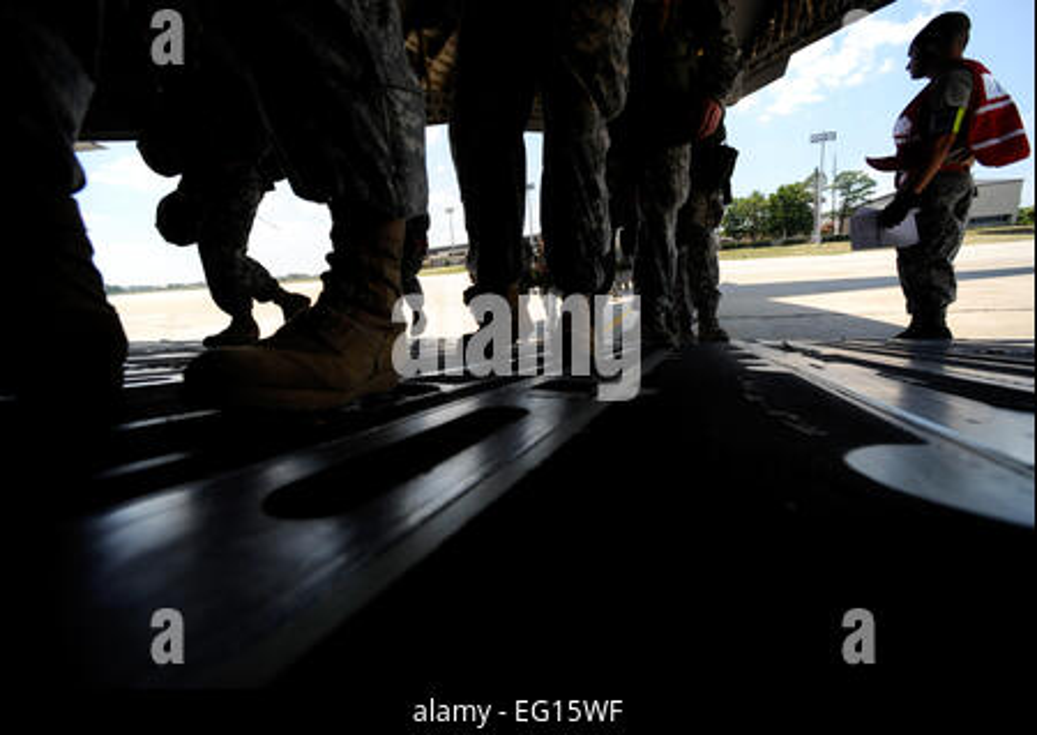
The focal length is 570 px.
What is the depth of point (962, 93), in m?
2.344
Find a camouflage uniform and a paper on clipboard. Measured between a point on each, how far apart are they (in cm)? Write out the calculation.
Camouflage uniform: pixel (939, 206), depth ≈ 260.0 cm
Paper on clipboard: pixel (881, 236), depth ≈ 269.1 cm
Offset across the image ≈ 23.4 cm
Depth offset = 269.1 − 260.0 = 9.1 cm
Straight-line distance = √(offset across the image² + depth offset²) = √(23.4² + 9.1²) = 25.1 cm
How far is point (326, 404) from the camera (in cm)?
96.4
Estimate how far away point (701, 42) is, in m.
2.102
